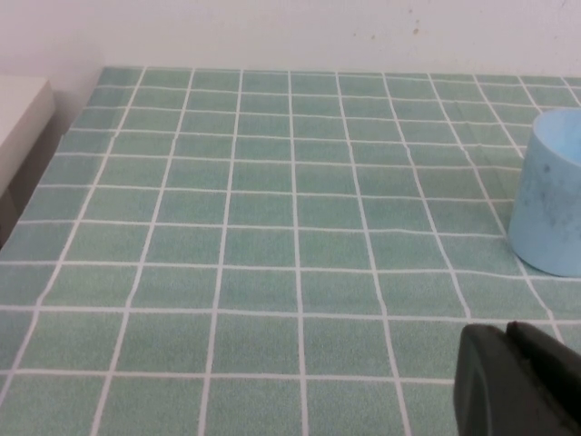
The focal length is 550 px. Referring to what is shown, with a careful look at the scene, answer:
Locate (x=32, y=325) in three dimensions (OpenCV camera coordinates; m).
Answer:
(-0.143, 0.057, 0.314)

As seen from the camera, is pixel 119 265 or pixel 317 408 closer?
pixel 317 408

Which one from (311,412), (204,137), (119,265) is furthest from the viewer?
(204,137)

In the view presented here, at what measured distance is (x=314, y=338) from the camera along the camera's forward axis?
318 millimetres

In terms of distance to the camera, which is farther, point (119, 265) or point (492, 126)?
point (492, 126)

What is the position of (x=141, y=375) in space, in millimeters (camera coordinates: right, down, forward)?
(-76, 80, 293)

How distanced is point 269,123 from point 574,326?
0.295 m

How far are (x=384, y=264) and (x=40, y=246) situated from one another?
227 mm

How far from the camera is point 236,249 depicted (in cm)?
37.2

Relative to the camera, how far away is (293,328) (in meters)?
0.323

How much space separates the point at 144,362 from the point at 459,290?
0.200 metres

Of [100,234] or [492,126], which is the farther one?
[492,126]

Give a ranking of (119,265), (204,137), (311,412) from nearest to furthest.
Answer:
(311,412)
(119,265)
(204,137)

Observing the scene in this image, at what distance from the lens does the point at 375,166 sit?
0.460m

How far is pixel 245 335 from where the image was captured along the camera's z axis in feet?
1.039

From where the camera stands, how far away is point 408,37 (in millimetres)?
570

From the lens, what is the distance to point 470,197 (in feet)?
1.432

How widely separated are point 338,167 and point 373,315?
0.159 meters

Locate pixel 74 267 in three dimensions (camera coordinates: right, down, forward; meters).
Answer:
(-0.133, 0.027, 0.351)

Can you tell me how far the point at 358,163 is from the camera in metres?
0.461

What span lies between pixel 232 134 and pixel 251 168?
5.4 cm

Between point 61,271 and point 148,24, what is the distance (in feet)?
1.016

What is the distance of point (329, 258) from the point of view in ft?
1.216
